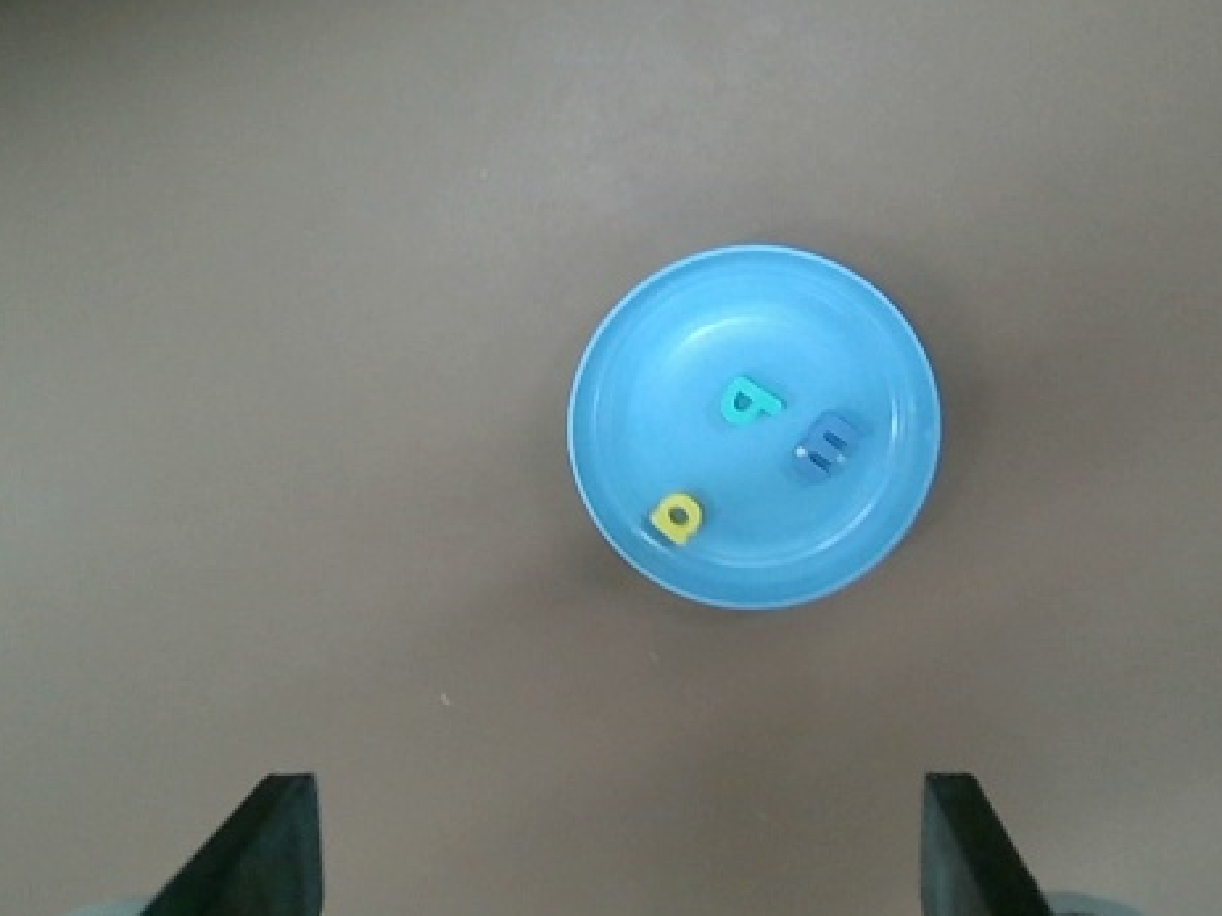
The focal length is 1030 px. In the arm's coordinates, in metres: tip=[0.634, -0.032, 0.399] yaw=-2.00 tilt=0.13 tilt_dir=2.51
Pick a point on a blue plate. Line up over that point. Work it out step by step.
Blue plate: pixel (753, 405)
Going straight down, the gripper lands at: (688, 367)
Error right in the picture ≈ 0.035 m
Error up in the picture ≈ -0.020 m
Picture right, in the arm's axes = (cos(yaw), sin(yaw)) = (cos(-2.00), sin(-2.00)) = (-0.416, -0.909)
Picture up, in the arm's axes = (-sin(yaw), cos(yaw)) = (0.909, -0.416)
Move = error right × picture right + error up × picture up = 0.035 × (-0.416, -0.909) + (-0.020) × (0.909, -0.416) = (-0.033, -0.023) m
Goal = tip + move = (0.634, -0.032) + (-0.033, -0.023) = (0.601, -0.055) m
Distance to move = √((-0.033)² + (-0.023)²) = 0.040 m
Already lined up (within 0.02 m)? 0.040 ≥ 0.02, so no
